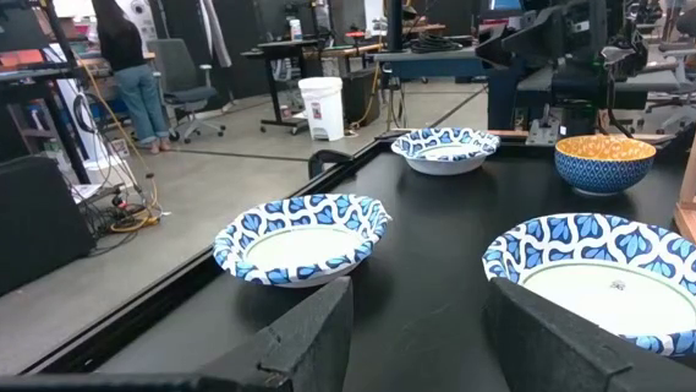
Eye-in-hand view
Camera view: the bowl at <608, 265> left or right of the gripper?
Right!
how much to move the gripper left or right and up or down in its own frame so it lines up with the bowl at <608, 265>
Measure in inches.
Right by 7.6 inches / down by 4.0 inches.
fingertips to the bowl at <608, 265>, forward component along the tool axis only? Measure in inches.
Approx. 9.0 inches.
